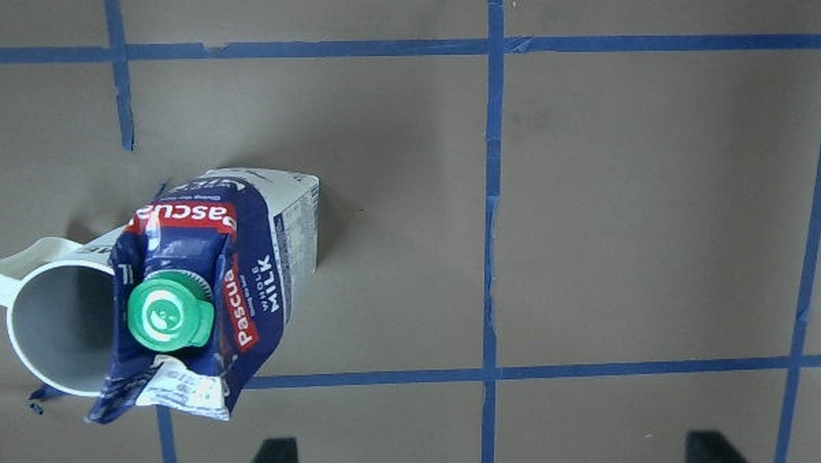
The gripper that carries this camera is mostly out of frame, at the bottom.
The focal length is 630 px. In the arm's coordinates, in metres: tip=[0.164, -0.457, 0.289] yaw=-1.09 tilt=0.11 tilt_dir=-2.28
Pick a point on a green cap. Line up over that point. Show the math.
Green cap: at (168, 307)
Where the gripper would land: (442, 221)
Offset right in the image: about -0.118 m
Offset up in the image: about 0.007 m (measured parallel to the ground, though from here the point appears below the landing spot)
Image right, in the arm's axes = (cos(yaw), sin(yaw)) = (cos(-1.09), sin(-1.09)) = (0.462, -0.887)
Image up, in the arm's axes = (-sin(yaw), cos(yaw)) = (0.887, 0.462)
Move = offset right * image right + offset up * image up = -0.118 * (0.462, -0.887) + 0.007 * (0.887, 0.462) = (-0.048, 0.108) m
New position = tip + move = (0.164, -0.457) + (-0.048, 0.108) = (0.116, -0.349) m
Length of the move = sqrt((-0.048)^2 + 0.108^2) = 0.118 m
Already lined up (within 0.02 m)? 0.118 >= 0.02, so no
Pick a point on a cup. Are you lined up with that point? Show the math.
Cup: at (56, 284)
Where the gripper would land: (442, 221)
Offset right in the image: about -0.235 m
Offset up in the image: about -0.020 m
Image right, in the arm's axes = (cos(yaw), sin(yaw)) = (cos(-1.09), sin(-1.09)) = (0.462, -0.887)
Image up, in the arm's axes = (-sin(yaw), cos(yaw)) = (0.887, 0.462)
Move = offset right * image right + offset up * image up = -0.235 * (0.462, -0.887) + (-0.020) * (0.887, 0.462) = (-0.126, 0.199) m
New position = tip + move = (0.164, -0.457) + (-0.126, 0.199) = (0.038, -0.258) m
Length of the move = sqrt((-0.126)^2 + 0.199^2) = 0.236 m
Lined up (within 0.02 m)? 0.236 >= 0.02, so no
